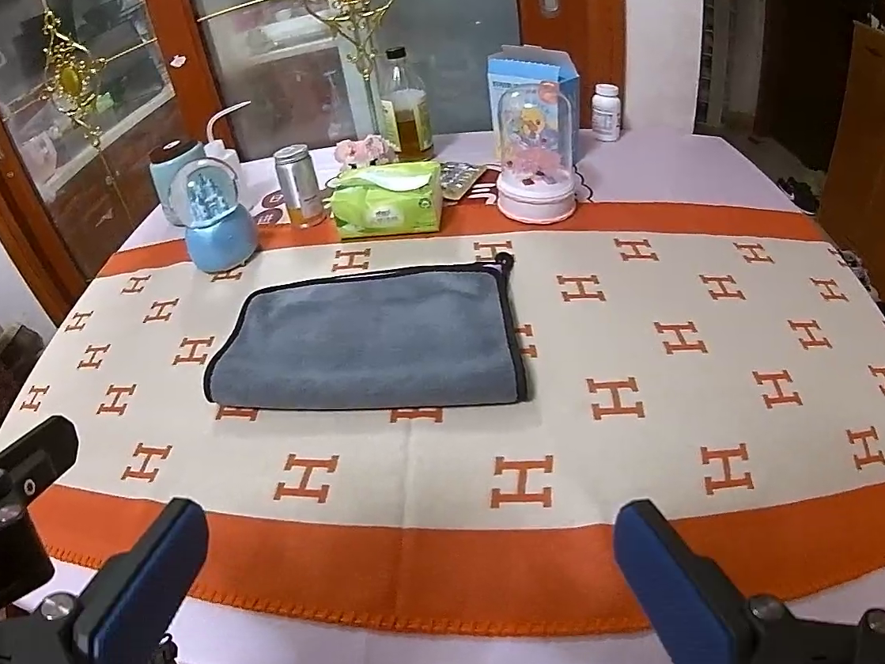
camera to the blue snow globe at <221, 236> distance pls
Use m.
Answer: 0.588 m
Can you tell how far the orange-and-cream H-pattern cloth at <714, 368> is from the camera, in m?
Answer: 0.400 m
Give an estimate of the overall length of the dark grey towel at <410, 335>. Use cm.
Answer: 29.9 cm
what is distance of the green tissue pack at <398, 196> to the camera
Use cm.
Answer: 57.4 cm
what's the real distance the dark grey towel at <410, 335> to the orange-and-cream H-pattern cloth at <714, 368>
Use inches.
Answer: 11.9 in
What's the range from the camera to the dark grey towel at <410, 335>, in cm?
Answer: 46.6 cm
